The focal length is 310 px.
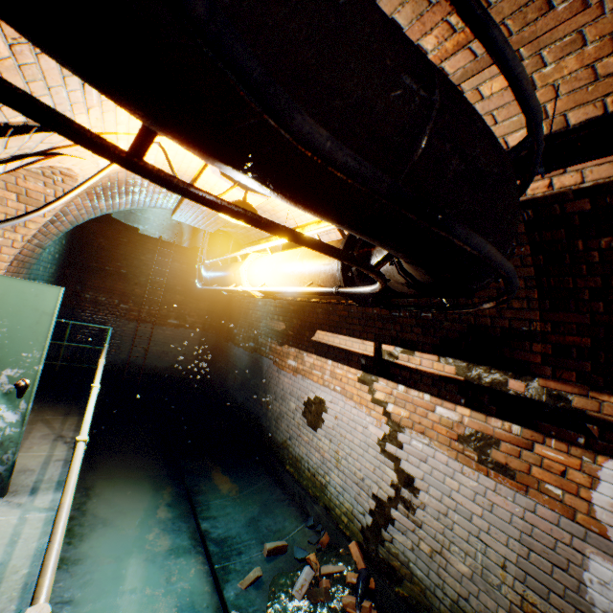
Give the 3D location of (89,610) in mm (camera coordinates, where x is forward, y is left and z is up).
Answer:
(3094, 2190, -3070)

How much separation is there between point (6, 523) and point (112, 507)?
86.5 inches

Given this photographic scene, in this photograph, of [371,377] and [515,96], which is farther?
[371,377]

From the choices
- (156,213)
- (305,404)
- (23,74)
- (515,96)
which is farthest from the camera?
(156,213)

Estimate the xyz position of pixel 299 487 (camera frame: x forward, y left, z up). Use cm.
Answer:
(497, 12, -293)

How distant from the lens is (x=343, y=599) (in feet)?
10.9

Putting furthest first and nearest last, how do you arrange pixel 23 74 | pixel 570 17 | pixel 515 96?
pixel 23 74 → pixel 570 17 → pixel 515 96

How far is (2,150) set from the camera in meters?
1.96

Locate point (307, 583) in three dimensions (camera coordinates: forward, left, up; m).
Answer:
(3.56, -0.02, -3.22)

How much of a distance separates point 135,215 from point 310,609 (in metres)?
24.7

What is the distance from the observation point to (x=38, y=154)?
2.24 metres

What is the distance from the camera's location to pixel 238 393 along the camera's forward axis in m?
8.15

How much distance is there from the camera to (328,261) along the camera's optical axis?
2.33 meters

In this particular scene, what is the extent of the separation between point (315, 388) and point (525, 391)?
3.27m

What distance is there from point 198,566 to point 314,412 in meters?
2.47

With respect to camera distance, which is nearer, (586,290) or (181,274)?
(586,290)

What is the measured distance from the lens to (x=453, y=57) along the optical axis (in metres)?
1.55

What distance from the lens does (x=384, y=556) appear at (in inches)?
138

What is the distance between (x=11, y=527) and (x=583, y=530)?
15.2 ft

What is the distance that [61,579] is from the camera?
3.34 meters

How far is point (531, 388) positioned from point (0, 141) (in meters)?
4.19

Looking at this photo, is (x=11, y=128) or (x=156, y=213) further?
(x=156, y=213)

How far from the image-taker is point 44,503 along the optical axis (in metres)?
3.04
